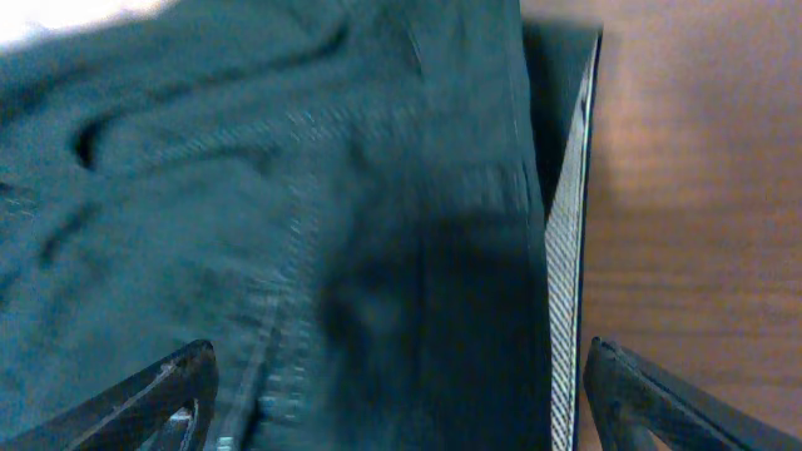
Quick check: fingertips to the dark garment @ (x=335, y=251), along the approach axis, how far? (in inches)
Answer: 2.9 in
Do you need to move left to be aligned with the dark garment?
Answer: Yes
